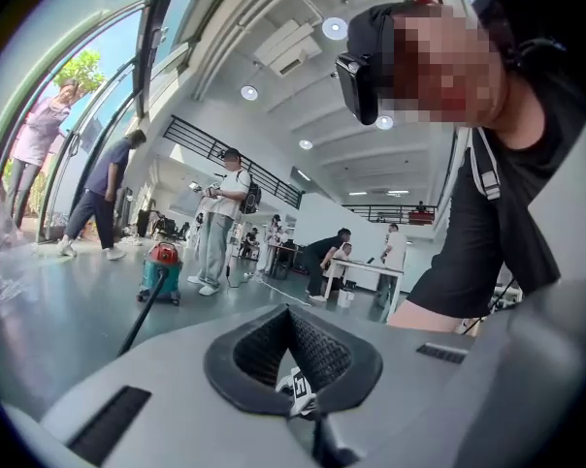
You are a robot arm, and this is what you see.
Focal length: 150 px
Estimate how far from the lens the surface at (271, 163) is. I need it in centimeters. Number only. 580.1
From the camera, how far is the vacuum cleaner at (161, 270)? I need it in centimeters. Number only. 83.1
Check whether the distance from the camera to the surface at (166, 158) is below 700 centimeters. Yes.
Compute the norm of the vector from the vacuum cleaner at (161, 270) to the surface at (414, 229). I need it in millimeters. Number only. 7067
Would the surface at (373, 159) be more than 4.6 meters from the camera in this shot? Yes.
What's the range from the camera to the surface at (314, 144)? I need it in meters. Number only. 6.615
